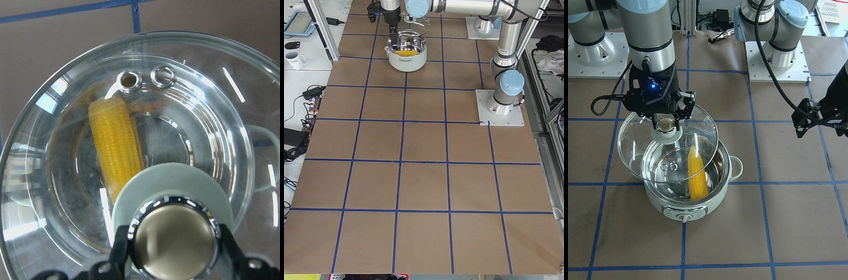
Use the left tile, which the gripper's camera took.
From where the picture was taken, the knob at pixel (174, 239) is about 130 mm away.
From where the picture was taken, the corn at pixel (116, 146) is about 255 mm away.
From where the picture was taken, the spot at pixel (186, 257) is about 130 mm away.
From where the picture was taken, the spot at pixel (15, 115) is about 436 mm away.
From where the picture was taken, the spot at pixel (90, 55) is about 193 mm away.
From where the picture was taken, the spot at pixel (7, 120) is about 438 mm away.
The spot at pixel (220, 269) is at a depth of 141 mm.
